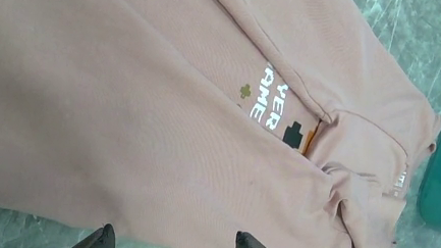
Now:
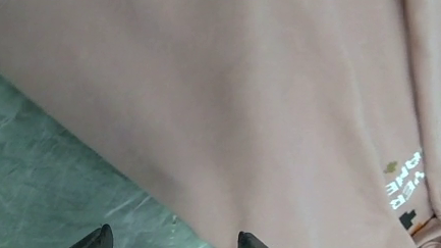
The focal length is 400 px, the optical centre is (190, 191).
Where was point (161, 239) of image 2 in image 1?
[32, 241]
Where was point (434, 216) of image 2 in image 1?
[320, 120]
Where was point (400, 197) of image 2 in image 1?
[273, 115]
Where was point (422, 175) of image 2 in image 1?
[285, 87]
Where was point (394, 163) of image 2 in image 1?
[247, 87]
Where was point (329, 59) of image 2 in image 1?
[112, 15]
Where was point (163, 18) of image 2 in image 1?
out of view
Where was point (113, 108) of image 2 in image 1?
out of view
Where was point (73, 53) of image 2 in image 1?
out of view
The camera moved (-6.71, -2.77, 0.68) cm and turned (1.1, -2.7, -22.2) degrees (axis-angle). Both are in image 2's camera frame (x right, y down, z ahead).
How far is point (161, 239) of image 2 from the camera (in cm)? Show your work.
Same point in image 1: (32, 241)
Lens distortion: small
Corrected for the turn = (32, 241) rotated by (-1.1, 2.7, 22.2) degrees = (44, 189)
Shift in x = 44 - 161 = -117 px
Pixels from centre = 44 - 190 = -146 px
Depth = (focal length * move right - pixels from centre * move ahead) / shift = (400 * (-6.71) - (-146) * 0.68) / (-117) = (-2684 - (-99.28)) / (-117) = -2584.72 / (-117) = 22.1 cm
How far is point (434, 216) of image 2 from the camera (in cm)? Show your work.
Same point in image 1: (320, 120)
Lens distortion: small
Corrected for the turn = (320, 120) rotated by (-1.1, 2.7, 22.2) degrees = (357, 185)
Shift in x = 357 - 434 = -77 px
Pixels from centre = 357 - 190 = 167 px
Depth = (focal length * move right - pixels from centre * move ahead) / shift = (400 * (-6.71) - 167 * 0.68) / (-77) = (-2684 - 113.56) / (-77) = -2797.56 / (-77) = 36.3 cm
